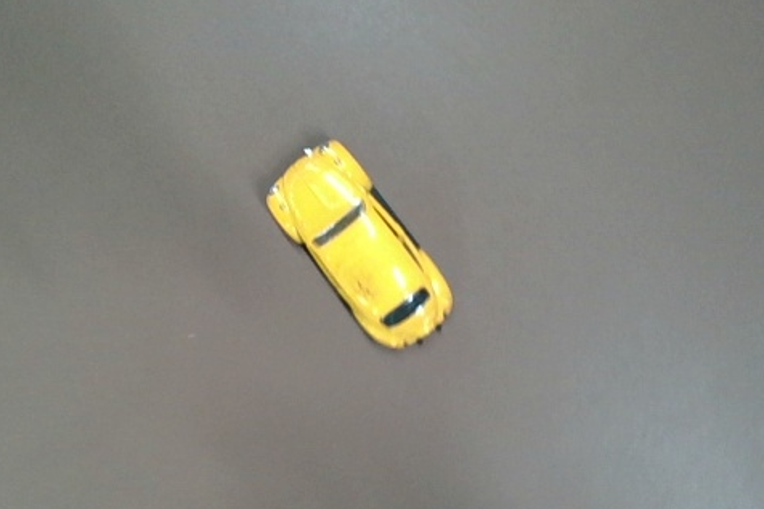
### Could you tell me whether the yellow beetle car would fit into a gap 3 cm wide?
No.

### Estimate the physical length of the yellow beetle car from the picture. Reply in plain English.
I make the yellow beetle car about 10.3 cm.

